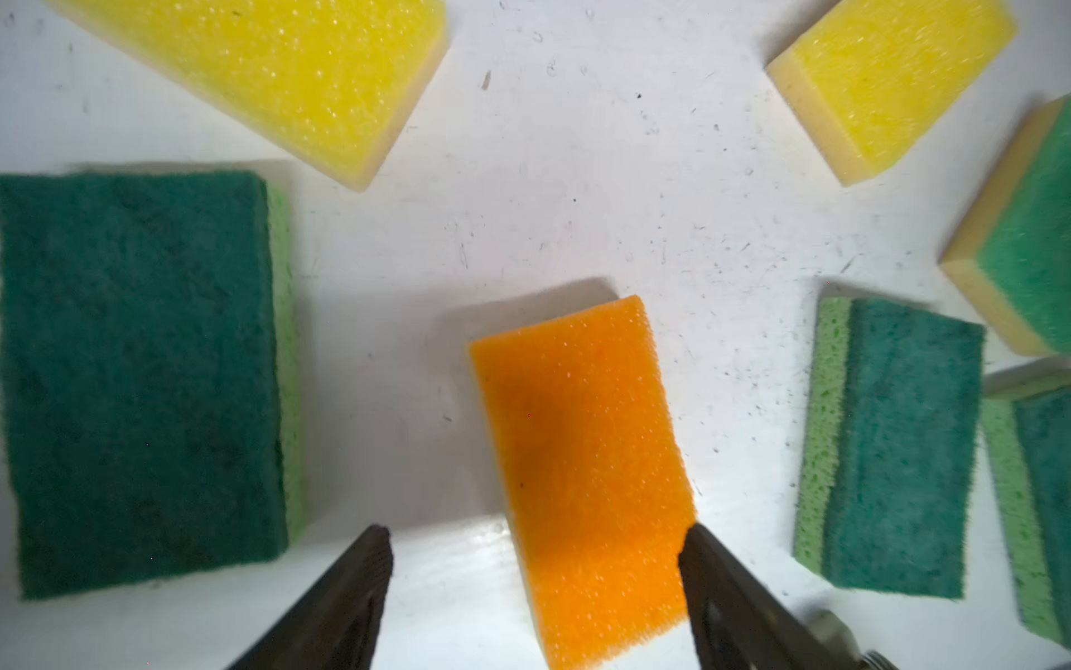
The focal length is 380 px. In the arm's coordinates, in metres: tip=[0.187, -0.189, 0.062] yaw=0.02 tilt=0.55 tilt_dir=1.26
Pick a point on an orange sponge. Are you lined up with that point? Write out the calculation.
Orange sponge: at (570, 380)
Where the gripper would land: (509, 491)
Offset right in the picture: about 0.023 m
Offset up in the picture: about 0.035 m
Picture right, in the arm's axes = (cos(yaw), sin(yaw)) = (cos(0.02), sin(0.02)) = (1.000, 0.020)
Picture up, in the arm's axes = (-sin(yaw), cos(yaw)) = (-0.020, 1.000)
Move = offset right * picture right + offset up * picture up = 0.023 * (1.000, 0.020) + 0.035 * (-0.020, 1.000) = (0.022, 0.035) m
Target = tip + move = (0.187, -0.189) + (0.022, 0.035) = (0.209, -0.154) m
Length of the move = sqrt(0.022^2 + 0.035^2) = 0.041 m
Lined up (within 0.02 m)? 0.041 >= 0.02, so no
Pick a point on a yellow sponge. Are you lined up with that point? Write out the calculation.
Yellow sponge: at (872, 75)
Where the gripper would land: (509, 491)
Offset right in the picture: about 0.163 m
Offset up in the picture: about 0.158 m
Picture right, in the arm's axes = (cos(yaw), sin(yaw)) = (cos(0.02), sin(0.02)) = (1.000, 0.020)
Picture up, in the arm's axes = (-sin(yaw), cos(yaw)) = (-0.020, 1.000)
Move = offset right * picture right + offset up * picture up = 0.163 * (1.000, 0.020) + 0.158 * (-0.020, 1.000) = (0.160, 0.161) m
Target = tip + move = (0.187, -0.189) + (0.160, 0.161) = (0.347, -0.028) m
Length of the move = sqrt(0.160^2 + 0.161^2) = 0.227 m
Lined up (within 0.02 m)? 0.227 >= 0.02, so no
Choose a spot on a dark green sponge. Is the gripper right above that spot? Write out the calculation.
Dark green sponge: at (150, 364)
Where the gripper would land: (509, 491)
Offset right in the picture: about -0.107 m
Offset up in the picture: about 0.042 m
Picture right, in the arm's axes = (cos(yaw), sin(yaw)) = (cos(0.02), sin(0.02)) = (1.000, 0.020)
Picture up, in the arm's axes = (-sin(yaw), cos(yaw)) = (-0.020, 1.000)
Move = offset right * picture right + offset up * picture up = -0.107 * (1.000, 0.020) + 0.042 * (-0.020, 1.000) = (-0.108, 0.040) m
Target = tip + move = (0.187, -0.189) + (-0.108, 0.040) = (0.079, -0.149) m
Length of the move = sqrt((-0.108)^2 + 0.040^2) = 0.115 m
Lined up (within 0.02 m)? 0.115 >= 0.02, so no
